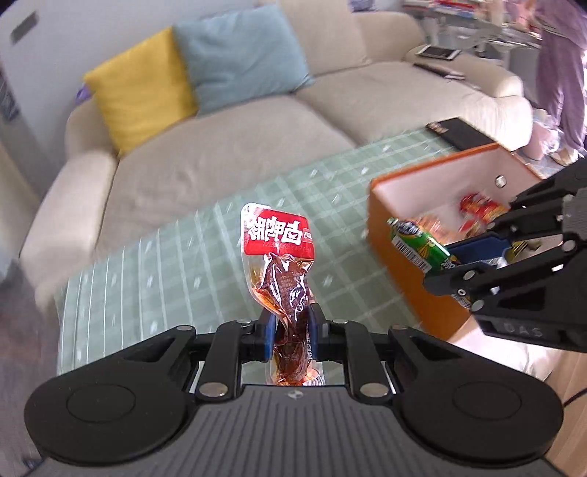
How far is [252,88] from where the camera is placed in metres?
0.85

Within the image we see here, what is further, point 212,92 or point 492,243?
point 212,92

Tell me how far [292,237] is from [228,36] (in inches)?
38.49

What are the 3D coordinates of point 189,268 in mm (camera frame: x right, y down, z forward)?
(-183, 41, 452)

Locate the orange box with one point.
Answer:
(396, 257)

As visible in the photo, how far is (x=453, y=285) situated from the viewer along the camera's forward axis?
0.14 metres

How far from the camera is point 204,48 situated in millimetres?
747

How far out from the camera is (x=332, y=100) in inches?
30.62

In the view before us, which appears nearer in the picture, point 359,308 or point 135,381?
point 135,381

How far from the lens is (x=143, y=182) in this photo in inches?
26.33

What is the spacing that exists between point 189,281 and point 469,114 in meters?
0.96

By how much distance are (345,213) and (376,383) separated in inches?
16.69

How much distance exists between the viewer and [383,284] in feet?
1.22

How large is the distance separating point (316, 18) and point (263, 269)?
1186 millimetres

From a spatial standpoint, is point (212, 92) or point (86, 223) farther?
point (212, 92)

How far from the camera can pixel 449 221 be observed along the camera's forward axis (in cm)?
41.5

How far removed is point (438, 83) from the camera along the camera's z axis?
2.643ft

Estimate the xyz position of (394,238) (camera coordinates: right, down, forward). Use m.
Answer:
(0.067, -0.005, 0.176)
